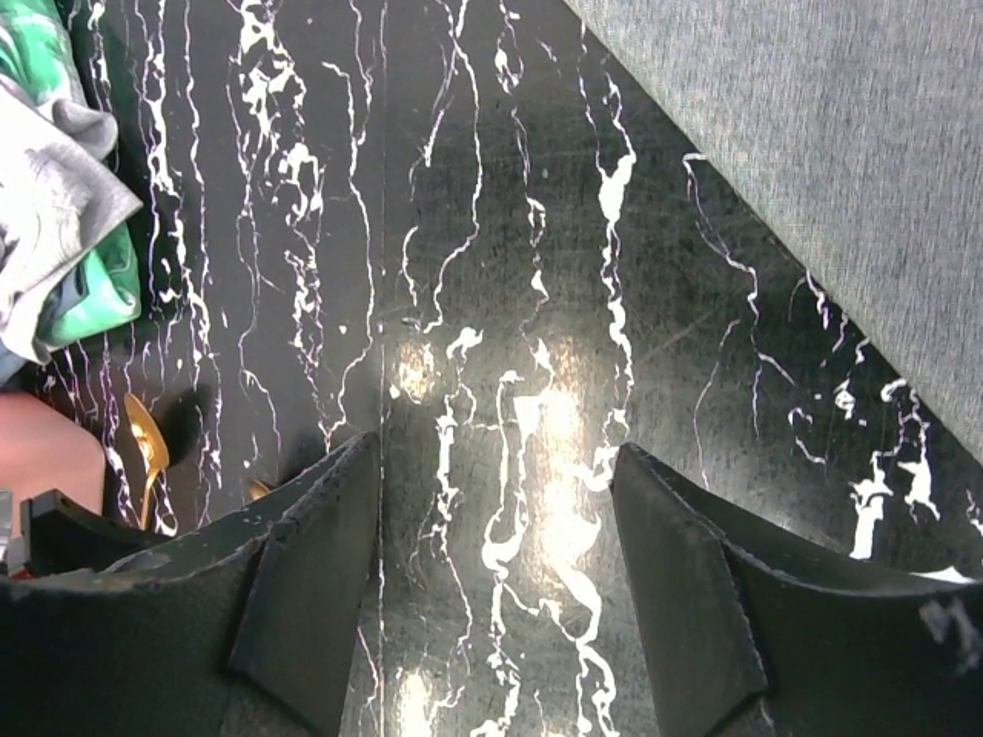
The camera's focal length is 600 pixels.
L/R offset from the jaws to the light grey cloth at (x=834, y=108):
right by 0.123 m
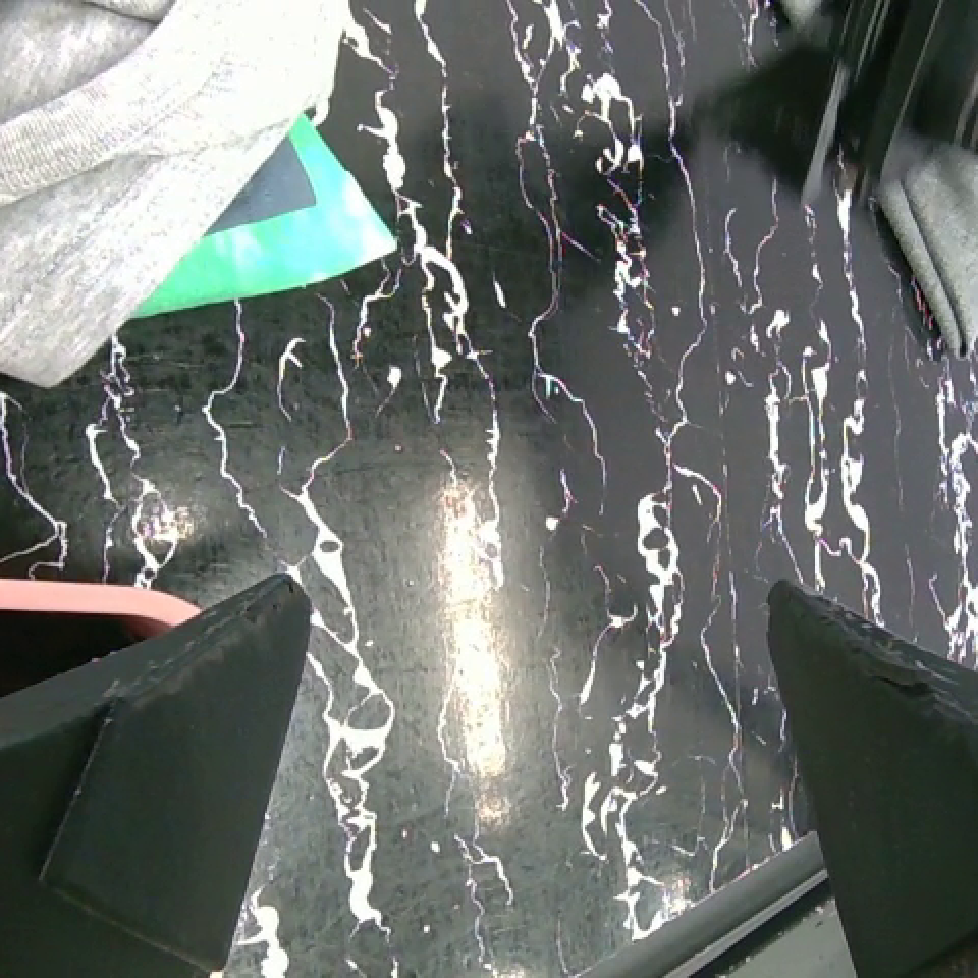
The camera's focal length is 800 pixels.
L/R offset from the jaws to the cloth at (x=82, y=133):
left by 0.105 m
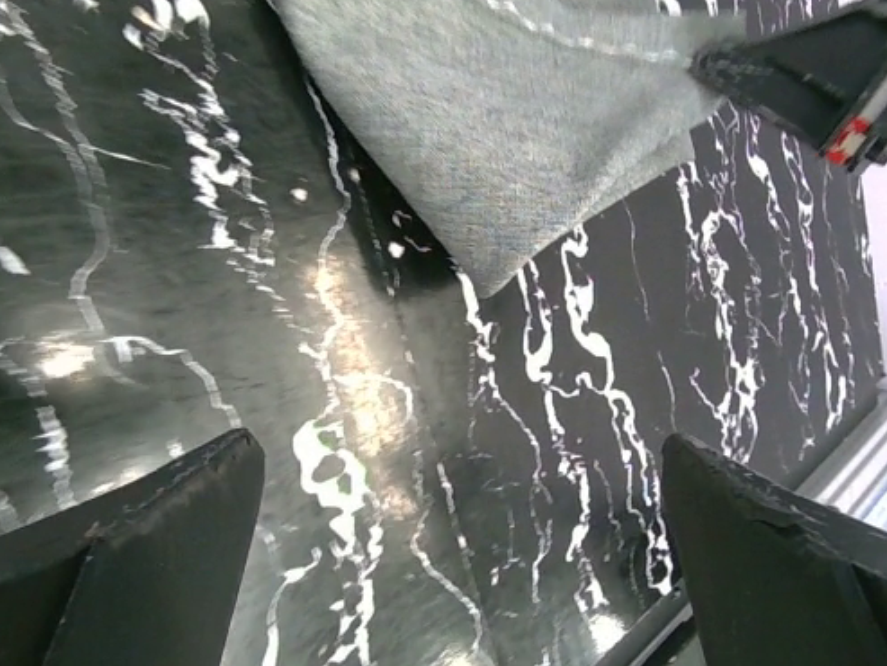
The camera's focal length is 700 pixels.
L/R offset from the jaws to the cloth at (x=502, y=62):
right by 0.012 m
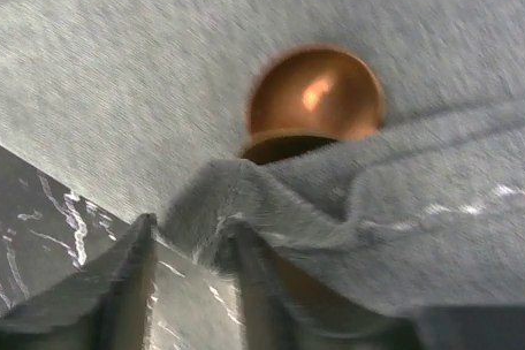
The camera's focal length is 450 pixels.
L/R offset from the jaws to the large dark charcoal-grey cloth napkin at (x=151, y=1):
left by 0.017 m
